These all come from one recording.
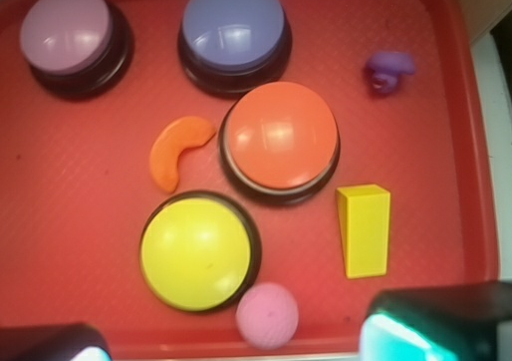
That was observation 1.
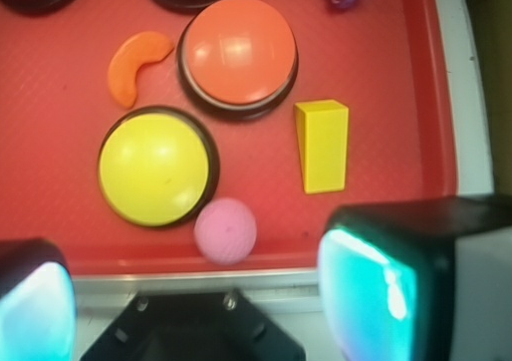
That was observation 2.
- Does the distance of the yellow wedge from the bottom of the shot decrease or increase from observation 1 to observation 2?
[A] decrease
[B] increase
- [B]
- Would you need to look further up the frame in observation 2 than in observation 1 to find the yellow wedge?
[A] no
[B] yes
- [B]
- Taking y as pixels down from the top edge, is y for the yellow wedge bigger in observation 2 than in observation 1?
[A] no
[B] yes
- [A]
